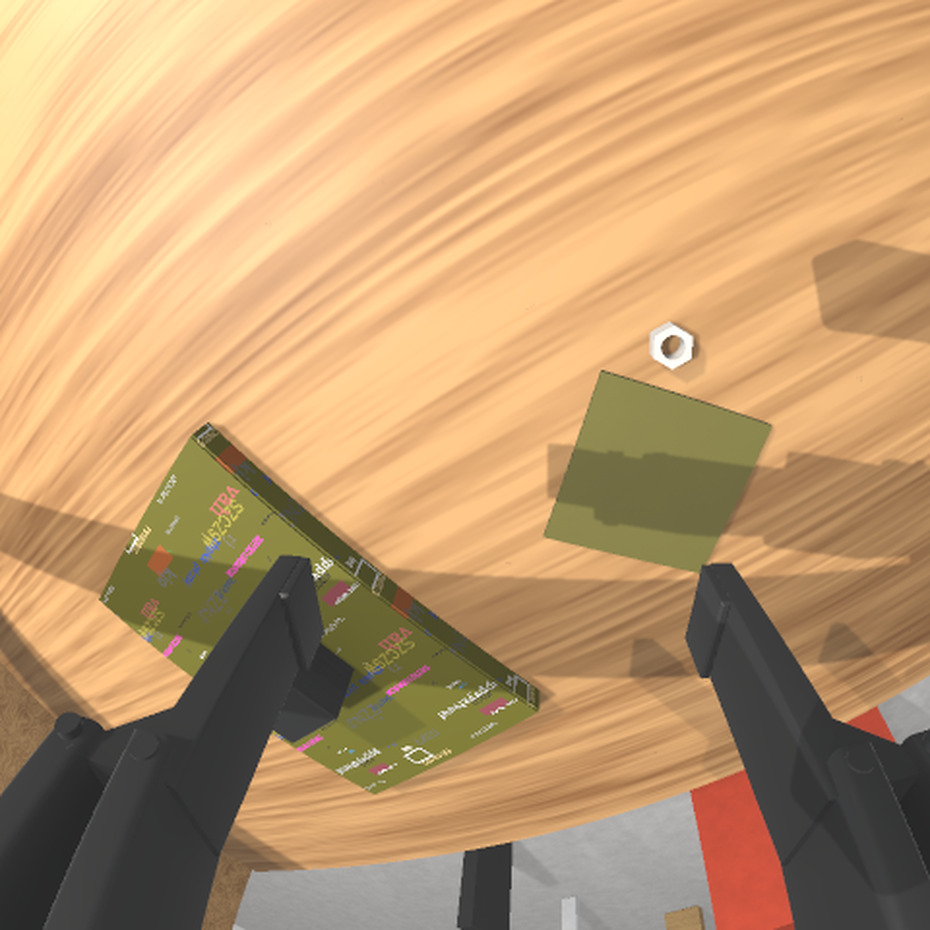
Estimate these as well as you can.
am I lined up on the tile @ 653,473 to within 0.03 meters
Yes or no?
no
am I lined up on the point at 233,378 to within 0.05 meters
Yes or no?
no
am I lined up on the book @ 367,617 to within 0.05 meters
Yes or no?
no
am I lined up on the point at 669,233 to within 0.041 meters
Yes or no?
no
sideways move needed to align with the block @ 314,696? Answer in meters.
left by 0.077
